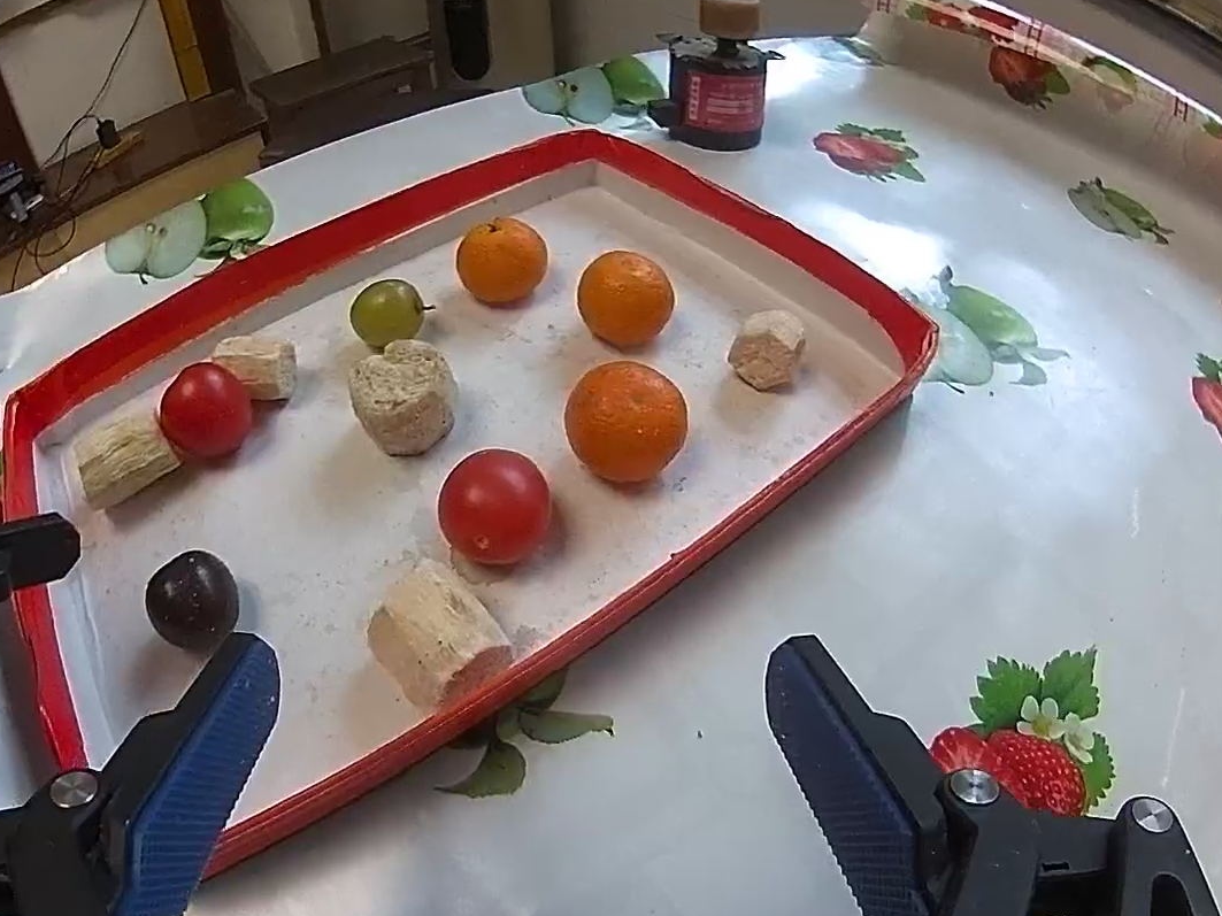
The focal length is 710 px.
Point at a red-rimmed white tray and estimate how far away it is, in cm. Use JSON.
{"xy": [683, 568], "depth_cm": 17.0}
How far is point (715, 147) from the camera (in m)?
0.372
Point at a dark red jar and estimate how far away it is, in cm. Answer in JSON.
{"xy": [715, 90], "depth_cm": 34.6}
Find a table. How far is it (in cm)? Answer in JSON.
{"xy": [901, 485], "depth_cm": 21.0}
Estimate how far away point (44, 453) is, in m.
0.242
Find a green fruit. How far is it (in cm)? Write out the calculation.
Pixel: (389, 313)
Endpoints: (351, 328), (421, 298)
Size in pixels = sqrt((421 - 351)^2 + (328 - 298)^2) = 76 px
Real size ≈ 2.9 cm
Depth = focal length * real size / size in pixels = 710 * 2.9 / 76 = 27.1 cm
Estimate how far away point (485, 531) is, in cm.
18.5
